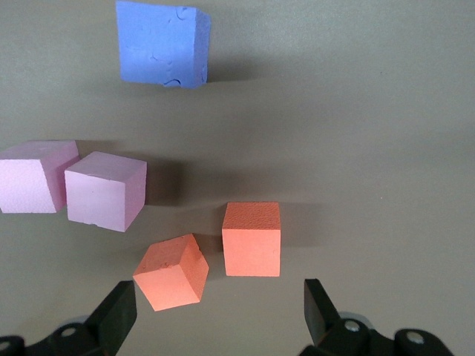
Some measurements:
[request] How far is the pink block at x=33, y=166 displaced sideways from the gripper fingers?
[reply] Left 0.185 metres
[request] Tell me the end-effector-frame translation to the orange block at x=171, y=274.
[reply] Left 0.064 metres, down 0.065 metres, forward 0.151 metres
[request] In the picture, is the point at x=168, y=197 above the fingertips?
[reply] Yes
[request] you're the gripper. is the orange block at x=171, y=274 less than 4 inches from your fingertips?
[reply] No
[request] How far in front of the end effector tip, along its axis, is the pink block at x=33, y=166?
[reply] Around 0.119 metres
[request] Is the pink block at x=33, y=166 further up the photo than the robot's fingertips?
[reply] Yes
